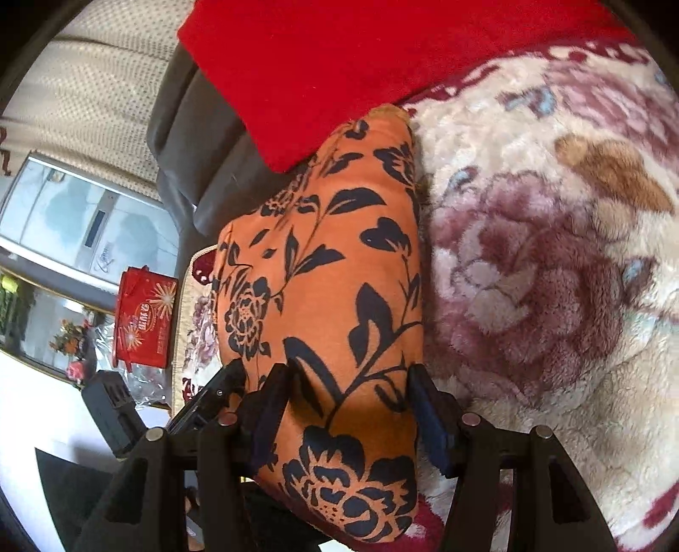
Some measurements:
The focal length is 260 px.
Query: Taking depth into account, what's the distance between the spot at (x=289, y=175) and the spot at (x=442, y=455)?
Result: 465 mm.
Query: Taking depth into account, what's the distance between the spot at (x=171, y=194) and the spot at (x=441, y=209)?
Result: 998 mm.
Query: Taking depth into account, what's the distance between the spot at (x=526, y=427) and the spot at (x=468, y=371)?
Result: 55 mm.
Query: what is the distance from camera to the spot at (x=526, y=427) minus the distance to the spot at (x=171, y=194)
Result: -668 mm.
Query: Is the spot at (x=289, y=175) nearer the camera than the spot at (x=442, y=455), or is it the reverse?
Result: The spot at (x=442, y=455).
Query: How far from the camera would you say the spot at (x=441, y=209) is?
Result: 191 mm.
